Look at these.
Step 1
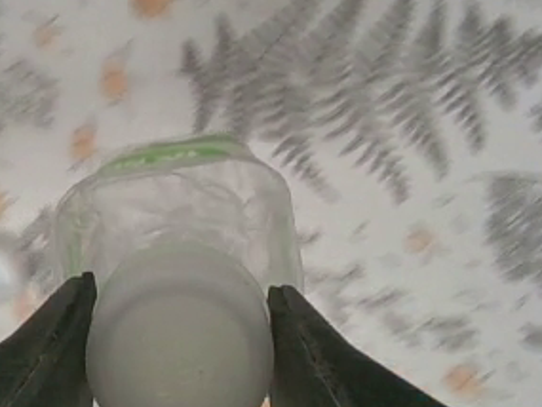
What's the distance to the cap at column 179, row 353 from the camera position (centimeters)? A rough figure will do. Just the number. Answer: 13
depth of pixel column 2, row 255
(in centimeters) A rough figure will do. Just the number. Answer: 38
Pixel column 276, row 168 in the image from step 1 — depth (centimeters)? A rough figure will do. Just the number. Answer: 34
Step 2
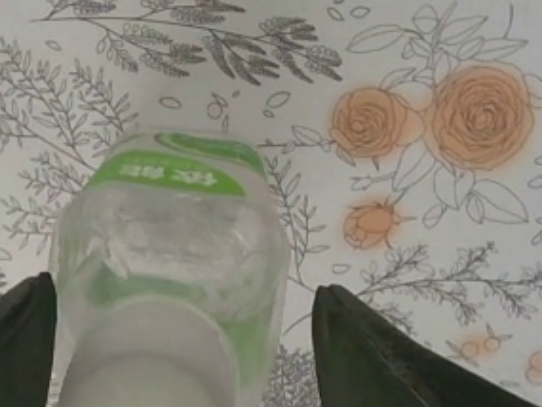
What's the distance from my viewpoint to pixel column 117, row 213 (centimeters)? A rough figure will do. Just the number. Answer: 16
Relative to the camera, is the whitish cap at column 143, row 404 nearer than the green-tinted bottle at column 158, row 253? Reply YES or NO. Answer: YES
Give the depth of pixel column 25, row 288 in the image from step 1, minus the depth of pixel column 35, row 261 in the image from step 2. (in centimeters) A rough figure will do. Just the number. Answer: 9
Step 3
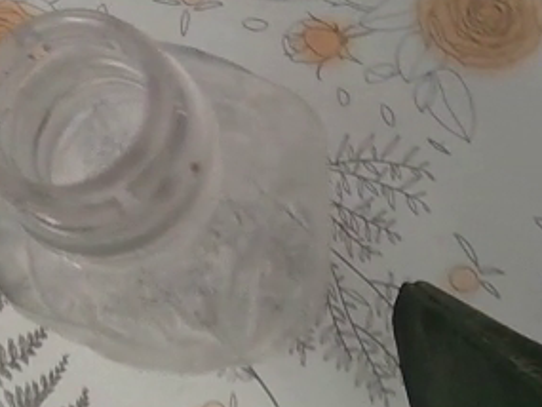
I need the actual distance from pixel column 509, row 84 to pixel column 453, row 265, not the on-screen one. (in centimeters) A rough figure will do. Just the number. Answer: 6
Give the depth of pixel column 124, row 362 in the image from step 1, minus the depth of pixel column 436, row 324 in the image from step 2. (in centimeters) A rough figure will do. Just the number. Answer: -18
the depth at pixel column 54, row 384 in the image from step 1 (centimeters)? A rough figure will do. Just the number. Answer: 9
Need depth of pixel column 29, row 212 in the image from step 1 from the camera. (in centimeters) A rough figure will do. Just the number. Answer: 37
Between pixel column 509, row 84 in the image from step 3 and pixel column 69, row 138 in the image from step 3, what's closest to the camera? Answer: pixel column 69, row 138 in the image from step 3
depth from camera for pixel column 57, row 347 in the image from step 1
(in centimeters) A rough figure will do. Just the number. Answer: 10
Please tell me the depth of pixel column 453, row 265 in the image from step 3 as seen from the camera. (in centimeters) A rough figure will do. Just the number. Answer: 24
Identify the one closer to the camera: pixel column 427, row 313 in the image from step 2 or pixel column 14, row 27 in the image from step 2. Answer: pixel column 14, row 27 in the image from step 2
